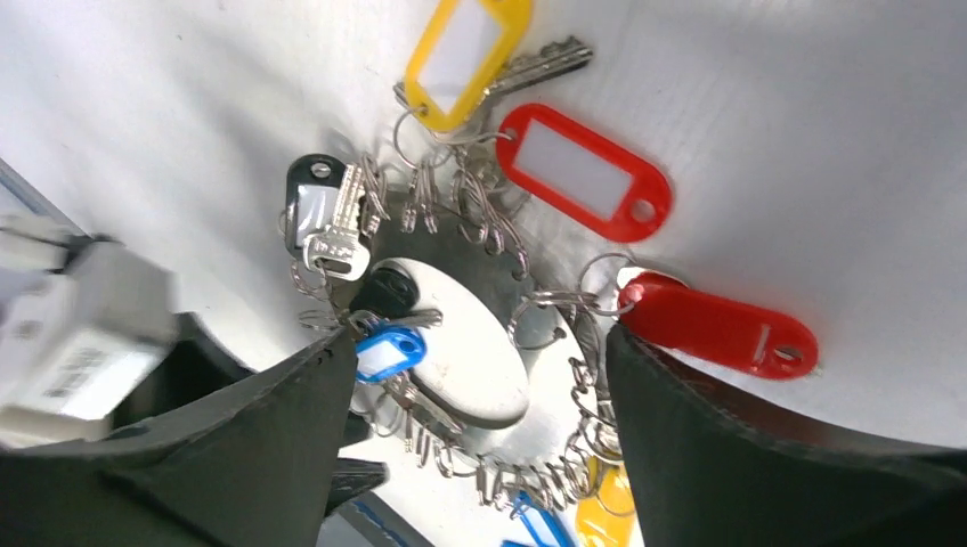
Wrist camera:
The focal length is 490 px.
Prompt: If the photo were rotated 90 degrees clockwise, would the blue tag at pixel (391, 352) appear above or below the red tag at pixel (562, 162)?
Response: above

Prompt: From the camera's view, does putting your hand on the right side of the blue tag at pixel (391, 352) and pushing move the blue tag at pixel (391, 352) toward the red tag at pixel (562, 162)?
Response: no

